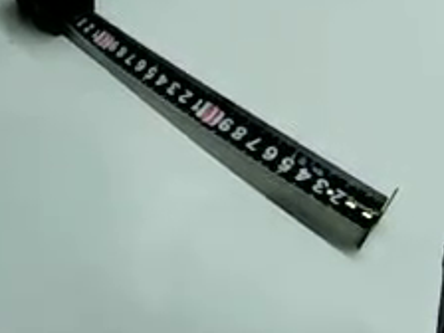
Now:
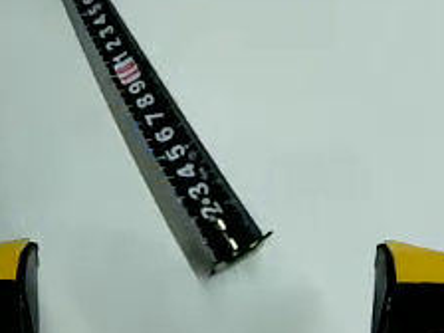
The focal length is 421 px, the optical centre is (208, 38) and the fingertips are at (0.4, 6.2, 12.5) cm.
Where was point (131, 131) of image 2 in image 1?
[237, 160]
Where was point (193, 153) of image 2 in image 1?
[302, 159]
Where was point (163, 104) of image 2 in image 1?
[257, 130]
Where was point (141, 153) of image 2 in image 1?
[255, 175]
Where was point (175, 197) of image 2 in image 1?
[301, 199]
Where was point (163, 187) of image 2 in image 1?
[288, 194]
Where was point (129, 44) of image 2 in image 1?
[202, 92]
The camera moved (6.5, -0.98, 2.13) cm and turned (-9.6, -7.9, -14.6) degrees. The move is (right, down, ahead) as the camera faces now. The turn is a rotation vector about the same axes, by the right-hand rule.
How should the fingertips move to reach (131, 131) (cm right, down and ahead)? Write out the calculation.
Same point in image 1: (237, 160)
Lens distortion: small
Without the rotation = (237, 160) rotated by (9.6, 7.9, 14.6) degrees = (271, 99)
Parallax in x = 271 - 131 = 140 px
Pixels from centre = 271 - 208 = 63 px
Depth = (focal length · move right - pixels from centre · move ahead) / parallax = (421 · 6.5 - 63 · 2.13) / 140 = (2736.5 - 134.19) / 140 = 2602.31 / 140 = 18.6 cm
Right of the camera = (x - centre x) · depth / focal length = (131 - 208) · 18.6 / 421 = -3.4 cm
Down from the camera = (y - centre y) · depth / focal length = (131 - 38) · 18.6 / 421 = 4.1 cm
Offset = (right, down, depth) - fingertips = (-3.4, 4.1, 18.6) - (0.4, 6.2, 12.5) = (-3.8, -2.1, 6.1) cm
If I closed now, would that point be between the fingertips? no
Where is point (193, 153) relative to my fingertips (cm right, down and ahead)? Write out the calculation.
Same point in image 1: (302, 159)
Lens distortion: small
Without the rotation = (302, 159) rotated by (9.6, 7.9, 14.6) degrees = (335, 116)
Parallax in x = 335 - 193 = 142 px
Pixels from centre = 335 - 208 = 127 px
Depth = (focal length · move right - pixels from centre · move ahead) / parallax = (421 · 6.5 - 127 · 2.13) / 142 = (2736.5 - 270.51) / 142 = 2465.99 / 142 = 17.4 cm
Right of the camera = (x - centre x) · depth / focal length = (193 - 208) · 17.4 / 421 = -0.6 cm
Down from the camera = (y - centre y) · depth / focal length = (153 - 38) · 17.4 / 421 = 4.8 cm
Offset = (right, down, depth) - fingertips = (-0.6, 4.8, 17.4) - (0.4, 6.2, 12.5) = (-1.0, -1.4, 4.9) cm
If I closed now, would that point be between the fingertips? no
